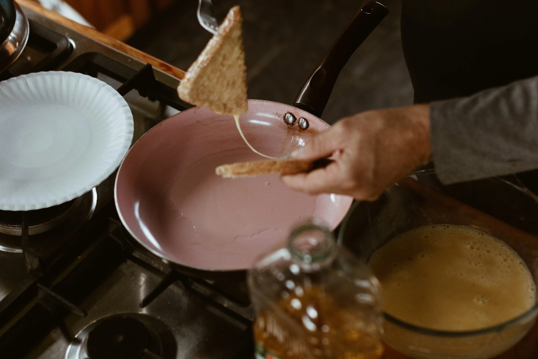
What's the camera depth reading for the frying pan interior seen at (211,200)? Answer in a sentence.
The range from the camera to the frying pan interior seen at (211,200) is 33.3 in.
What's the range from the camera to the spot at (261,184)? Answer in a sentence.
The estimated depth of the spot at (261,184) from the camera is 33.6 in.
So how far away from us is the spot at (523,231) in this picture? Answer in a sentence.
The distance from the camera to the spot at (523,231) is 30.1 in.
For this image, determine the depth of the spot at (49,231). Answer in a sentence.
The camera sees the spot at (49,231) at a depth of 32.7 in.
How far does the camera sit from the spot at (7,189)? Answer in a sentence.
Seen from the camera, the spot at (7,189) lies at a depth of 32.1 in.
